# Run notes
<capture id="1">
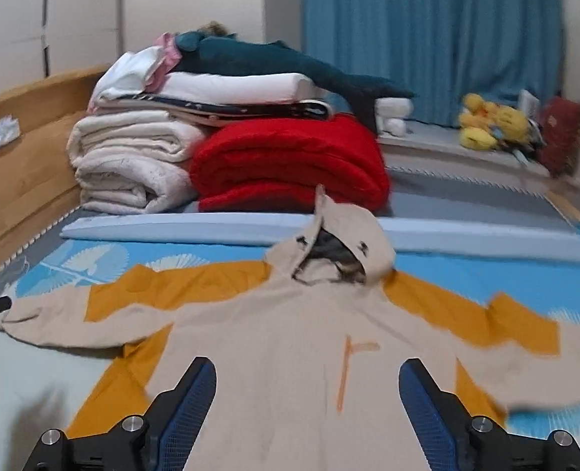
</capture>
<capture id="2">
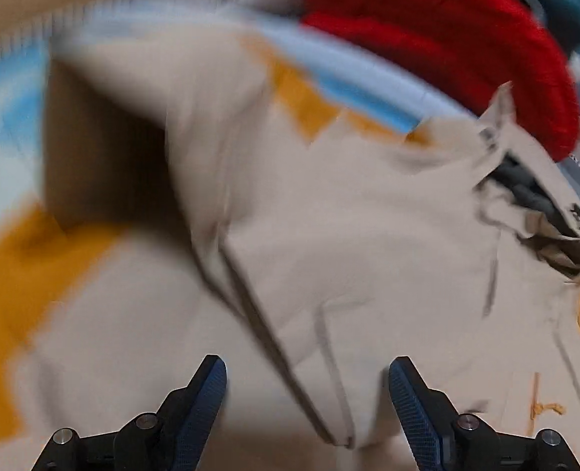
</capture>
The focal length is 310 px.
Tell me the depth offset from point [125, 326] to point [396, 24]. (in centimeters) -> Estimated 28.9cm.
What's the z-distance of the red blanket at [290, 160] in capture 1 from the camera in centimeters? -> Its depth is about 77.7cm.
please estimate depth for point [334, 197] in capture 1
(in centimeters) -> It's roughly 81.2cm from the lens.
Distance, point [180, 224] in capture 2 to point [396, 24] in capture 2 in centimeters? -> I'd say 49.2cm.
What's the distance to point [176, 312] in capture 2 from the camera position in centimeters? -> Its depth is about 13.0cm.
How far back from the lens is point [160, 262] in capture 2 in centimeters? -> The camera is 14.3cm from point [160, 262] in capture 2.
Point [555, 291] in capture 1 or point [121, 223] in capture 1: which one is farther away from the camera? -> Point [121, 223] in capture 1 is the more distant one.
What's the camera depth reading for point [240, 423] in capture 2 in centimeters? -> Approximately 10.7cm.
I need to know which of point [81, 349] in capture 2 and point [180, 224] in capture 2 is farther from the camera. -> Point [180, 224] in capture 2 is more distant.
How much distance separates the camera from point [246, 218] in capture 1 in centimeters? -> It's 80.9cm away.
